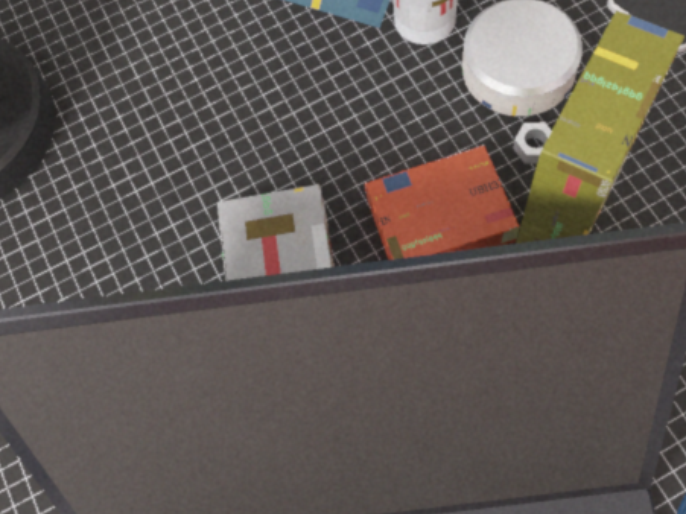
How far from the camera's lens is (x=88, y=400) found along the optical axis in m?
0.398

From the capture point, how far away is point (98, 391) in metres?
0.394

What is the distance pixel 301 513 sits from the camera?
18.98 inches

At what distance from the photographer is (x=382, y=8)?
47.7cm

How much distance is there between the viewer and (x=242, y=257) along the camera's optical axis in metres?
0.552

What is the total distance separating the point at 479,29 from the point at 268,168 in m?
0.186

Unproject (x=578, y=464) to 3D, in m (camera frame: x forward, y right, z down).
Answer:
(0.462, 0.137, 0.120)

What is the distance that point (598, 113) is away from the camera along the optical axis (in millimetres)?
396

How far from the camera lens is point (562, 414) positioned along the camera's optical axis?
0.427 meters

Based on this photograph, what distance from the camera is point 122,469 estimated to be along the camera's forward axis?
0.440 meters

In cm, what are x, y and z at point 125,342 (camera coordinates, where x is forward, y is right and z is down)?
(37.1, -9.9, 3.9)

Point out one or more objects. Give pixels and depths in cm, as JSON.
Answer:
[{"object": "box", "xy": [597, 128], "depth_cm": 39.3}]
